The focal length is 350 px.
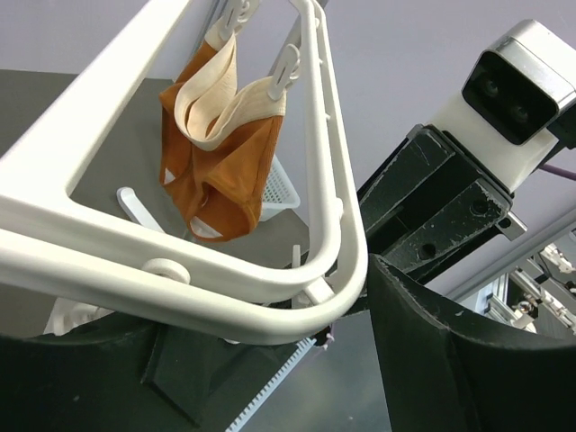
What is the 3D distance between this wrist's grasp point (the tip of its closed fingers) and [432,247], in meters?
0.07

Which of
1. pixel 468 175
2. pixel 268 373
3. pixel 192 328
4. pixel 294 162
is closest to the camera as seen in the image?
pixel 192 328

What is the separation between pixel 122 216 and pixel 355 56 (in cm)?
63.9

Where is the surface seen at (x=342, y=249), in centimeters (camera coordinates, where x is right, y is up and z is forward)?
(1.7, -1.2, 12.3)

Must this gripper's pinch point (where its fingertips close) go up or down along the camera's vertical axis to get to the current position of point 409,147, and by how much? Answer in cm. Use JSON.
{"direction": "up", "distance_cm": 5.4}

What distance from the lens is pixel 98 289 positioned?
0.229 feet

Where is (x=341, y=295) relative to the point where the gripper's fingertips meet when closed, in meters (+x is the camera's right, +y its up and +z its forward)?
(0.014, -0.005, -0.042)

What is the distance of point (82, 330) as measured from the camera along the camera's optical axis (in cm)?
7.2

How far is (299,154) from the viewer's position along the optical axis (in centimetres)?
100.6

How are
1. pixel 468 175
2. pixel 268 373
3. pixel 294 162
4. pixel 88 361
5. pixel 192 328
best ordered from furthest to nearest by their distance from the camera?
1. pixel 294 162
2. pixel 268 373
3. pixel 468 175
4. pixel 192 328
5. pixel 88 361

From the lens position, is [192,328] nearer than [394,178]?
Yes

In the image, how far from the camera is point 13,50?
2.454ft

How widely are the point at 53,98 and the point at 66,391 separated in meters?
0.92

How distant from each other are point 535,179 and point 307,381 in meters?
0.62

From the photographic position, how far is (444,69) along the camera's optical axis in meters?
0.75

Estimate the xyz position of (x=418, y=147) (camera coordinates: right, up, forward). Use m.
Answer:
(0.064, 0.035, 0.176)

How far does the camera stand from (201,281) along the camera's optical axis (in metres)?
0.09

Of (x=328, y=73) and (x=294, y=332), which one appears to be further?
(x=328, y=73)

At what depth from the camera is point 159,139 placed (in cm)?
88.5

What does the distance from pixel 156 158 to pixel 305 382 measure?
59.4cm

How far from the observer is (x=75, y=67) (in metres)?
0.87

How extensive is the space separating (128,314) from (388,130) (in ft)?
2.78

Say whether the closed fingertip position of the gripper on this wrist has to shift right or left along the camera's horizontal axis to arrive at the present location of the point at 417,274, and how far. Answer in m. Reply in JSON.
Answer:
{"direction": "right", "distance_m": 0.067}

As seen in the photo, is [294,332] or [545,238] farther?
[545,238]

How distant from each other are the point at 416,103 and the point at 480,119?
685 mm

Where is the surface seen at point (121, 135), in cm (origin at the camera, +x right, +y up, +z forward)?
(-40.0, 19.0, 81.9)

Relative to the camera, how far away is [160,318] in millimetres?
80
